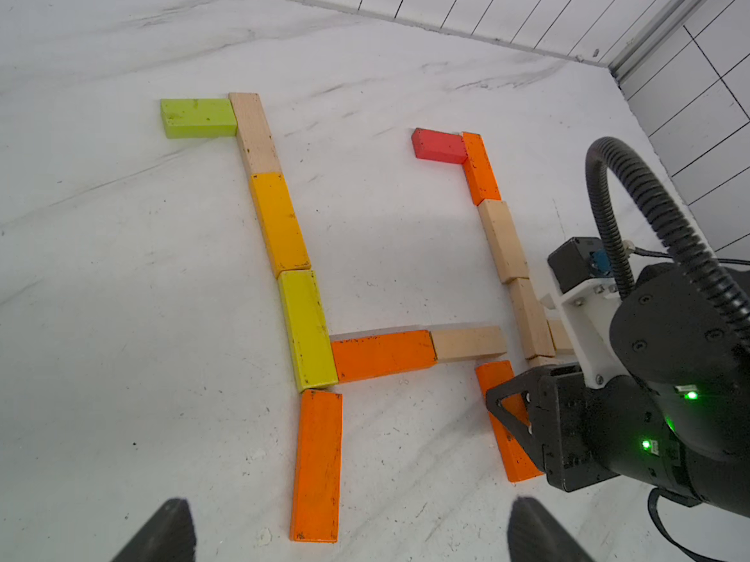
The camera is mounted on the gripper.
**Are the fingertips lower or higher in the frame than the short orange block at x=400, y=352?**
lower

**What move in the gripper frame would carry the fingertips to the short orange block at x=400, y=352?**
right by 4.7 cm, down by 12.3 cm, forward by 22.2 cm

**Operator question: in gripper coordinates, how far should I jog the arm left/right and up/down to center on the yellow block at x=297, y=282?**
left by 3.5 cm, down by 7.3 cm

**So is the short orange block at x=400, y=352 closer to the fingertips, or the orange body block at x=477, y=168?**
the short orange block

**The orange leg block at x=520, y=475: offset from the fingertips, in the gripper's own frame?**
right by 14.1 cm, down by 20.2 cm, forward by 17.7 cm

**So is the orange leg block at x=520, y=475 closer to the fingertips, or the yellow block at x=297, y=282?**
the yellow block

